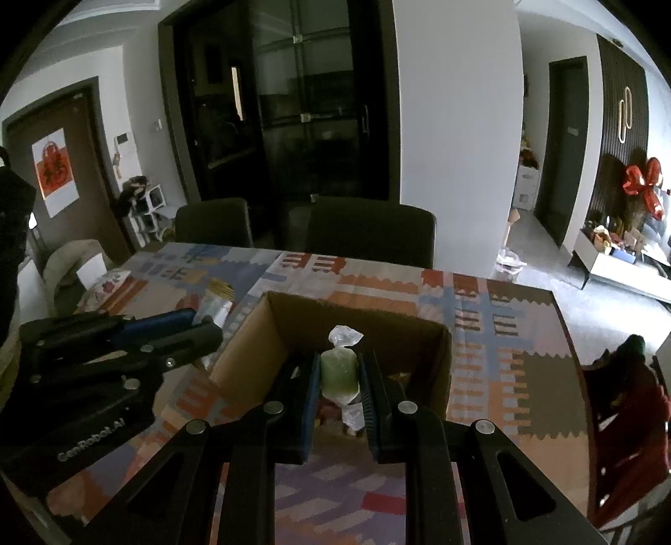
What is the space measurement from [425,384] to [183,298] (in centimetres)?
58.6

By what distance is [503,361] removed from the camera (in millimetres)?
378

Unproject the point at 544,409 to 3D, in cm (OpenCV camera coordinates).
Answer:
(33.5, 19.7, 28.9)

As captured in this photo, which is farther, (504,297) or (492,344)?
(504,297)

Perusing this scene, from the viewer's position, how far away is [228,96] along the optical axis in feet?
4.003

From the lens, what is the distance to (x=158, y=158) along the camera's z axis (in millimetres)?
1471

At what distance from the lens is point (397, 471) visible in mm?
269

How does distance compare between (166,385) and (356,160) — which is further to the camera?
(356,160)

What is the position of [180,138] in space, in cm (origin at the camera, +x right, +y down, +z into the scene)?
(-115.1, -109.2, 137.5)

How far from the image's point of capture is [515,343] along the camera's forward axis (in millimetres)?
402

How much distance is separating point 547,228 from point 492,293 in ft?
9.302

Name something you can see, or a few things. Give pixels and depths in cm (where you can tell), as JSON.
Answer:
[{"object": "snack bar", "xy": [216, 304], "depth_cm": 13.8}, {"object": "red garment", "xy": [629, 403]}, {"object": "patterned cloth", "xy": [495, 331], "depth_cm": 43.1}]

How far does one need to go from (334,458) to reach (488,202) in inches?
51.53

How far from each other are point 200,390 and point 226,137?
1.686m

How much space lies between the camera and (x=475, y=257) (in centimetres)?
133.3

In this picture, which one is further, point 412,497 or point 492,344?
point 492,344

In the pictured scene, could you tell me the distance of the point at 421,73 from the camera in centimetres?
81.1

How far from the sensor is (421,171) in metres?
1.134
